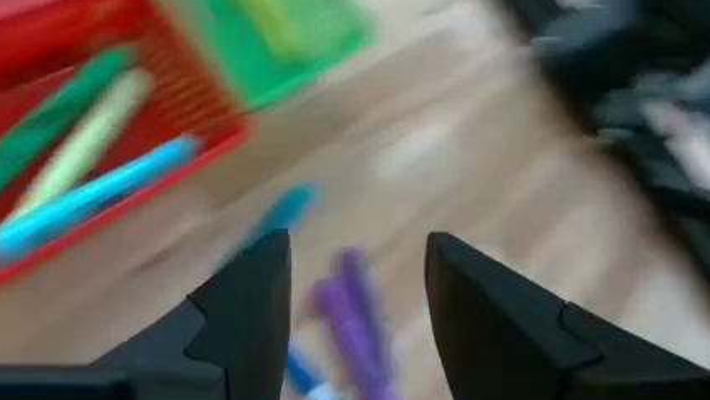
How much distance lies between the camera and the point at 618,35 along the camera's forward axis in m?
0.497

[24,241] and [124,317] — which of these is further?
[124,317]

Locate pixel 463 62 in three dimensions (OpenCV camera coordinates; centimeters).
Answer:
(9.6, -12.3, 48.6)

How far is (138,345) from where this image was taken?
0.199 feet

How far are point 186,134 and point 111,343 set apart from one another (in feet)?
0.403

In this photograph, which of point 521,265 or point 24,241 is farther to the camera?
point 521,265

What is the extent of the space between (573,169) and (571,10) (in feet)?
0.577

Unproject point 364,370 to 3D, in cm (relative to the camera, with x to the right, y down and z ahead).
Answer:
(0.5, 10.2, 33.3)

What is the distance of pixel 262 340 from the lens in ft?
0.241

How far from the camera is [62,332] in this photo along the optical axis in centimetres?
26.8

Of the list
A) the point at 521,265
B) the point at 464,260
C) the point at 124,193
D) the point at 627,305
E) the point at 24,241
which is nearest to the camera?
the point at 464,260

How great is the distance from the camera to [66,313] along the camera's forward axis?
27.1 centimetres

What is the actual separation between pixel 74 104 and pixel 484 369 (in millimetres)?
277

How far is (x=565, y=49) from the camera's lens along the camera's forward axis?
1.740ft

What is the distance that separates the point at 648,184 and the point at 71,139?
0.511 m

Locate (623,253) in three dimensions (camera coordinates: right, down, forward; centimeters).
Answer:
(24.4, 4.8, 51.4)

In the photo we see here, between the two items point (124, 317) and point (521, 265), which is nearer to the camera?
point (124, 317)

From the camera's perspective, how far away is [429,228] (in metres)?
0.408

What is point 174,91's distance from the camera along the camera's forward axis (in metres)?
0.309

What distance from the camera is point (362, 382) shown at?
0.335 meters

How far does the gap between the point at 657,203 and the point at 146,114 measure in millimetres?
487

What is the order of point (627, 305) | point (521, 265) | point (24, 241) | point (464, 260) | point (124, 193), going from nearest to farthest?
point (464, 260), point (24, 241), point (124, 193), point (521, 265), point (627, 305)

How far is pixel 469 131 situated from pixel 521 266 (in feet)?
0.386
